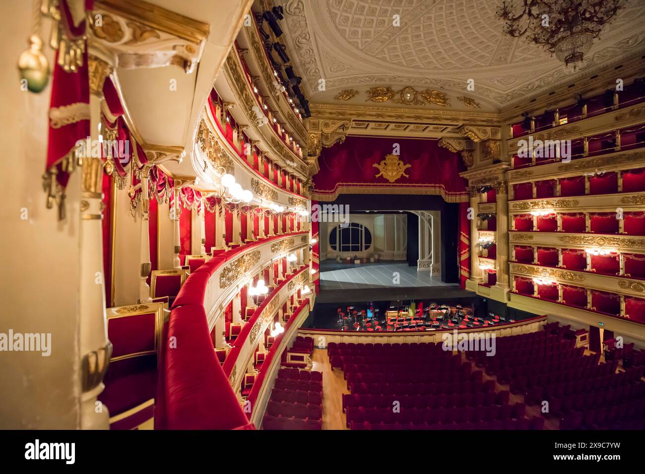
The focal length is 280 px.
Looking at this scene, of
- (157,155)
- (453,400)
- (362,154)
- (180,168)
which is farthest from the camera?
(362,154)

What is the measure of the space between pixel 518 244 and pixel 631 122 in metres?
6.39

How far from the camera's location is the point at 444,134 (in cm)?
1638

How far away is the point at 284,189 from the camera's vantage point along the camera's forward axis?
36.1 ft

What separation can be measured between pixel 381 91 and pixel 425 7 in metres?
4.91

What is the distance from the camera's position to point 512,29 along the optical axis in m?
8.19

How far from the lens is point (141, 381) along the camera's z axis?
2.64 m

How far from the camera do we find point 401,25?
927 centimetres

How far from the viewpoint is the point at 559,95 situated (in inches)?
516

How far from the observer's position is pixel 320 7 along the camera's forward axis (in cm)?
829

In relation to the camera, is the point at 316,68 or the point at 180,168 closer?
the point at 180,168

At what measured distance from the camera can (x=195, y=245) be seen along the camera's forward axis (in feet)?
20.4

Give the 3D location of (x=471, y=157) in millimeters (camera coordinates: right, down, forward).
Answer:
(8854, -4730, 16906)

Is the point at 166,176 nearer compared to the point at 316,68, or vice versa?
the point at 166,176

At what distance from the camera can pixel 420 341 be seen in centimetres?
1167

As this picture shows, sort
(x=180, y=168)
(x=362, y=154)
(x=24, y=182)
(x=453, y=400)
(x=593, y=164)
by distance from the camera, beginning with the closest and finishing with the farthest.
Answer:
(x=24, y=182), (x=180, y=168), (x=453, y=400), (x=593, y=164), (x=362, y=154)

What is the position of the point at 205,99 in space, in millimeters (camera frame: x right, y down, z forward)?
(-960, -1125, 2322)

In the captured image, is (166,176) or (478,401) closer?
(166,176)

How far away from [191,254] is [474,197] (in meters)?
16.4

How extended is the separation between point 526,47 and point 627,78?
4.54 meters

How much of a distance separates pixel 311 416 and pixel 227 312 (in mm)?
3042

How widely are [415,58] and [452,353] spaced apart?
37.5ft

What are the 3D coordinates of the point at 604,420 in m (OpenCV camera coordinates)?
(6.24, 4.07, 6.29)
